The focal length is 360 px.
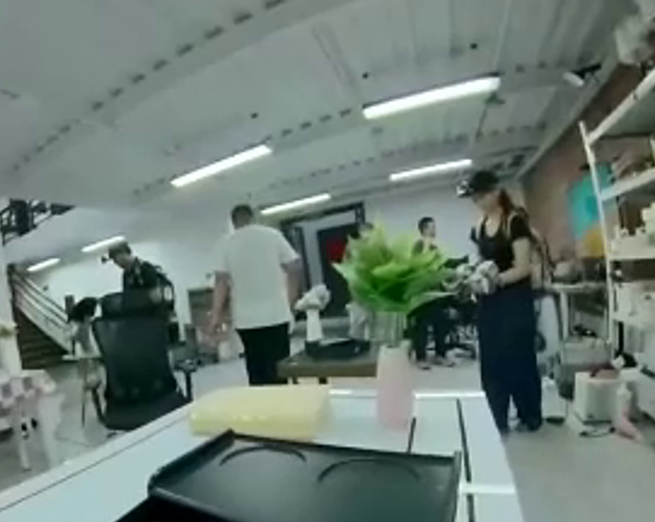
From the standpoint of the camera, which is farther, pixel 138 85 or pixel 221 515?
pixel 138 85

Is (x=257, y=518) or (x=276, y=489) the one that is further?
(x=276, y=489)

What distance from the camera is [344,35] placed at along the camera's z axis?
308.7 cm

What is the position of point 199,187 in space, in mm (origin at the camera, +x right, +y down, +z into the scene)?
(-1807, -1148, 5275)

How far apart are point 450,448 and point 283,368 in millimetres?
1427

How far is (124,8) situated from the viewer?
1.999 metres

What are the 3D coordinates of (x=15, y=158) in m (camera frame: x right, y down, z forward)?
(-3.242, -1.368, 3.060)

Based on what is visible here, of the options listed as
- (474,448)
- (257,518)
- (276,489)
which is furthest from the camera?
(474,448)

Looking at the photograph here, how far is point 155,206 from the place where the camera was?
5.022 meters

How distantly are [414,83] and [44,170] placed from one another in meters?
4.184

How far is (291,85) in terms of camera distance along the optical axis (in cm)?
371.2

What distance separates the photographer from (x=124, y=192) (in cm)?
472.1

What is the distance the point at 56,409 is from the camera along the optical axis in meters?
1.624

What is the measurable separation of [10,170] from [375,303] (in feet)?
15.266

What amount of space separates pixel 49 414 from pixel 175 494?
2093 millimetres

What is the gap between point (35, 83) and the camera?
221.9cm

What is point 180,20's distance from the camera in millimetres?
2328

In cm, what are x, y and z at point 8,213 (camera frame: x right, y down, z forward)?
(-470.0, -101.1, 421.2)

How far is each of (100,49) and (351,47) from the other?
2.090 meters

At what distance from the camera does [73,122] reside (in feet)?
9.692

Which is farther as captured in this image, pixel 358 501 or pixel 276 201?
pixel 276 201

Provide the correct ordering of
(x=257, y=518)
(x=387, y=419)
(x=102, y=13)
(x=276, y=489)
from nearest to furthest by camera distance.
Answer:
1. (x=257, y=518)
2. (x=276, y=489)
3. (x=387, y=419)
4. (x=102, y=13)

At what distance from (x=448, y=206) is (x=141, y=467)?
6.175 meters
